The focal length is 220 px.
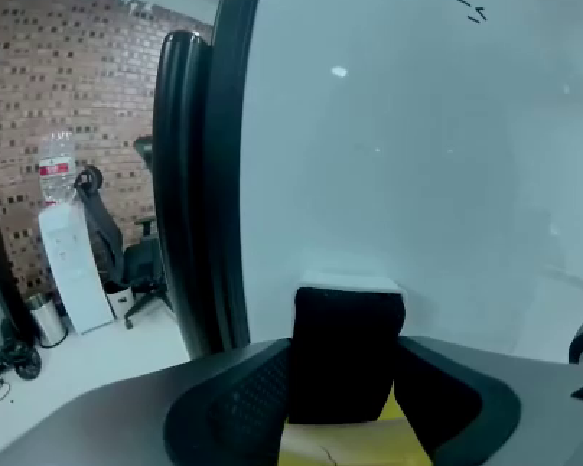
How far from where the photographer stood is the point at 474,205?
0.092m

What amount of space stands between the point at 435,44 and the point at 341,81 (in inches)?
2.72

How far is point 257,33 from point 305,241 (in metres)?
0.106

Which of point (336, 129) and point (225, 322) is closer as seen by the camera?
point (336, 129)

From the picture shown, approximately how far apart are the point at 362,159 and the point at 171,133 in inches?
3.52

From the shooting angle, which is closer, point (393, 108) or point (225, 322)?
point (393, 108)

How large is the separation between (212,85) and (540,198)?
200mm

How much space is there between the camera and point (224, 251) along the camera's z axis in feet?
0.377

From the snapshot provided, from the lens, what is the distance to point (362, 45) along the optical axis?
0.260 feet

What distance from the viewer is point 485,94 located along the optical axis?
0.268 ft

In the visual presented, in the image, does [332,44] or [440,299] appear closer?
[332,44]

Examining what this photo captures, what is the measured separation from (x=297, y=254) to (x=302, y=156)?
5.0 cm

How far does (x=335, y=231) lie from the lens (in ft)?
0.356

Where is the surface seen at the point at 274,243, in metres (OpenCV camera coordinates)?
(-0.009, 0.005, 0.114)

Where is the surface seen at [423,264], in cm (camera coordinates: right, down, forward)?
(7.1, 1.8, 10.4)

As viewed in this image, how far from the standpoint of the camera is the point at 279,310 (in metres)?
0.127

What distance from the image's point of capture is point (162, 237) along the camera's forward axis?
10.6 cm

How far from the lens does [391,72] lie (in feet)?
0.267

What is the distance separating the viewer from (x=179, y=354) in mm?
1271

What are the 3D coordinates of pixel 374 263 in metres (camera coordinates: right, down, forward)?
(0.045, 0.017, 0.111)
